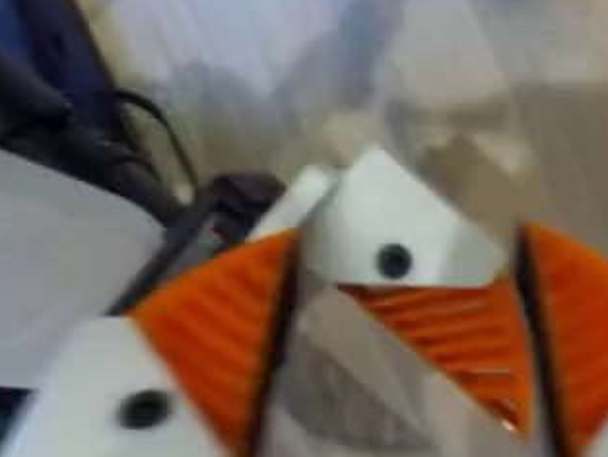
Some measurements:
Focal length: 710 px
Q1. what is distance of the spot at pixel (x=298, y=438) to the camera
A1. 16 inches

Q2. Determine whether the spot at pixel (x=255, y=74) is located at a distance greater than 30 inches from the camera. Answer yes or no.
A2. no

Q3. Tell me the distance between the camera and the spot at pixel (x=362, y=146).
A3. 15 inches

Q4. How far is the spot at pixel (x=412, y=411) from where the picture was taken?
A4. 15 inches

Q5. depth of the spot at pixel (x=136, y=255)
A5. 8 inches

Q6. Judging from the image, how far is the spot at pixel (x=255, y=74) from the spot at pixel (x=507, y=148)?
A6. 6 inches

